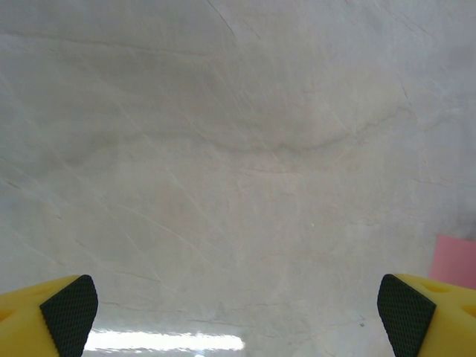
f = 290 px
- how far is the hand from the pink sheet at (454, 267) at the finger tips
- ~304 mm.
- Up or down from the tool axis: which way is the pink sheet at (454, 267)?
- Down.
